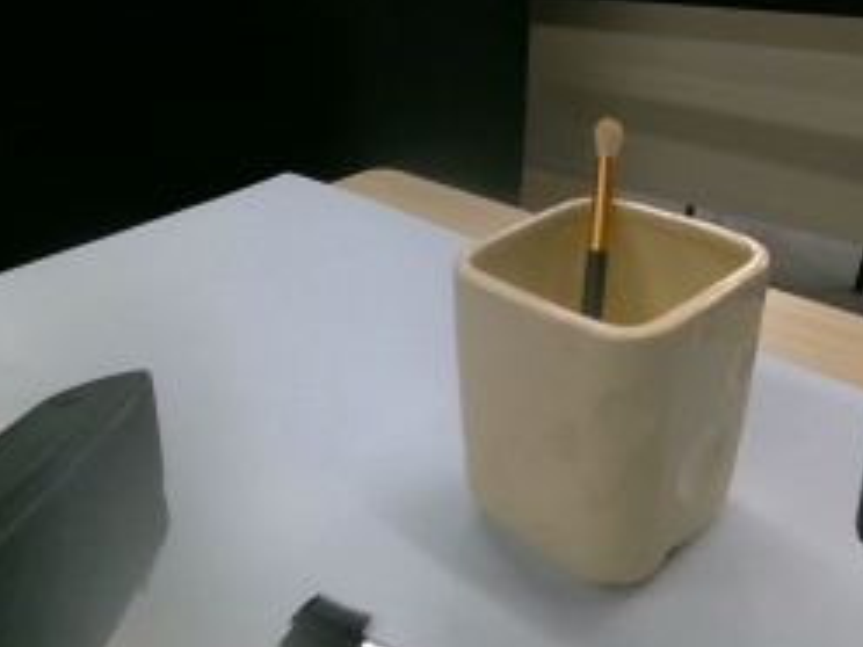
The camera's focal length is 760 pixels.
est. distance the makeup brush @ (x=607, y=133) to the cup @ (x=600, y=398) ... 10.9 centimeters.
the cup @ (x=600, y=398) width estimate ... 9.6 centimeters.
